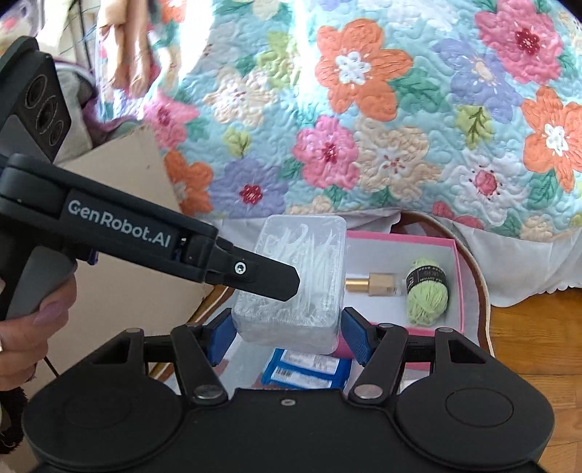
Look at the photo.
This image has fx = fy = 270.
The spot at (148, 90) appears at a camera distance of 52.4 cm.
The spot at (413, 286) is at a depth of 41.2 cm.
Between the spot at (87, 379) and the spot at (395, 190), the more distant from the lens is the spot at (395, 190).
